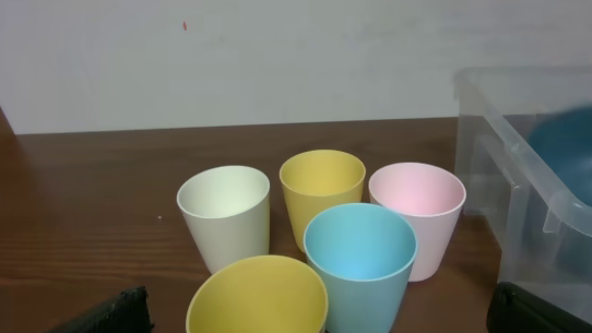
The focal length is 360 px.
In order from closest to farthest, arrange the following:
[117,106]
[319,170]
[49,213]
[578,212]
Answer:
[578,212], [319,170], [49,213], [117,106]

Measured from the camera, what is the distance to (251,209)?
0.272 metres

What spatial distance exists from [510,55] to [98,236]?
0.608 m

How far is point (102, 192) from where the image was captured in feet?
1.490

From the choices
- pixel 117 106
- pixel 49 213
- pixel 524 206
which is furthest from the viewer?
pixel 117 106

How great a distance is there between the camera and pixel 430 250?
0.271 meters

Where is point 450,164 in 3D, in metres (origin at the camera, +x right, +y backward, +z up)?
(0.205, -0.461, 0.003)

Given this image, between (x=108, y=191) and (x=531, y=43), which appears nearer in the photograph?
(x=108, y=191)

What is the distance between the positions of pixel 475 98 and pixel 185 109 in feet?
1.472

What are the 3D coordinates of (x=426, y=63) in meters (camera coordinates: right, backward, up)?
(0.201, -0.541, 0.158)

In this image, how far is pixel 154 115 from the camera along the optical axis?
602mm

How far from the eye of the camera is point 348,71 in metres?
0.551

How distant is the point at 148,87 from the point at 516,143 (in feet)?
1.734

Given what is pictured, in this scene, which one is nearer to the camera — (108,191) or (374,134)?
(108,191)

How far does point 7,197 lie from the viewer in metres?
0.458

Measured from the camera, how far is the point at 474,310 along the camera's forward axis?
0.085 metres

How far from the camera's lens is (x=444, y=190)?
0.956 feet

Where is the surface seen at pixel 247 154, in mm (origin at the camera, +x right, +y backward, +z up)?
(-70, -517, 17)

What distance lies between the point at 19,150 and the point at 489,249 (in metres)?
0.681

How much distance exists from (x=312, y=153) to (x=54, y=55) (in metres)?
0.474

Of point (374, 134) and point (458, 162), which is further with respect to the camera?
point (374, 134)

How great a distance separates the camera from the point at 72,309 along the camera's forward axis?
0.299m

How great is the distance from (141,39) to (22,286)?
0.367 m
